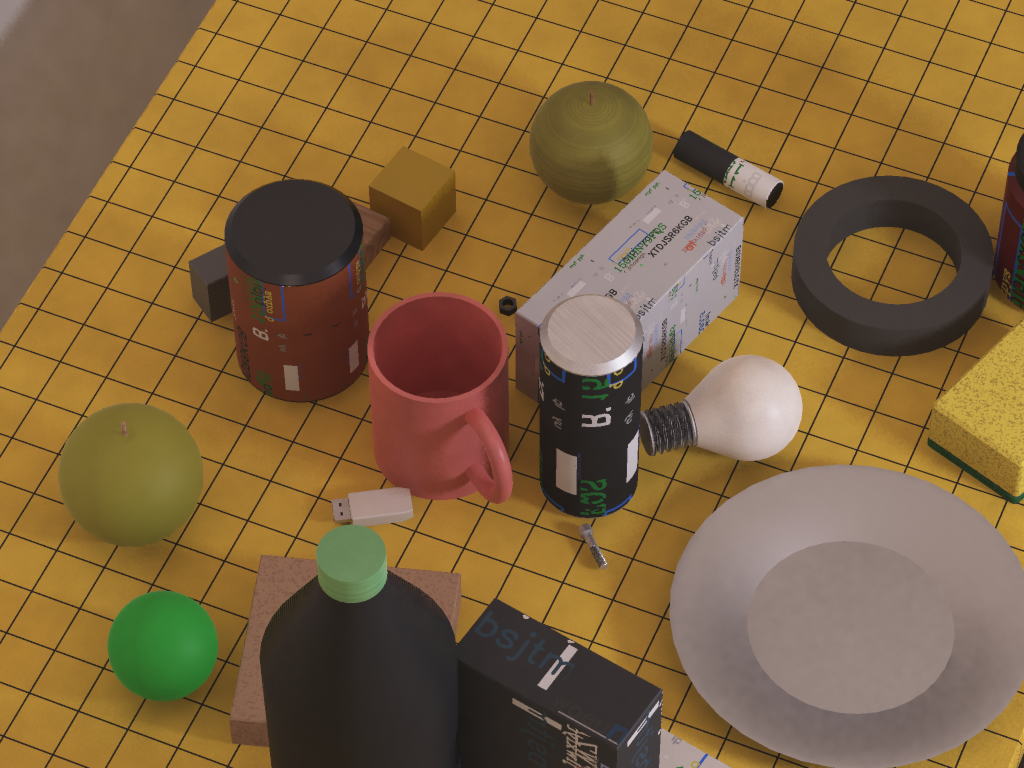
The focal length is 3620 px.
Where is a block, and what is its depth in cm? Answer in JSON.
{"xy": [211, 283], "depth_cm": 199.8}
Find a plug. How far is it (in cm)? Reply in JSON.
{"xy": [374, 507], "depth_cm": 193.5}
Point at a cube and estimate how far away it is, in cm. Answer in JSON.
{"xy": [414, 197], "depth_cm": 203.2}
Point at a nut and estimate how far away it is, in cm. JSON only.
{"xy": [507, 302], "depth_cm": 202.9}
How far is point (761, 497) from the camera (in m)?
1.930
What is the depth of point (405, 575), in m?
1.889
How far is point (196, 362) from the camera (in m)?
2.006
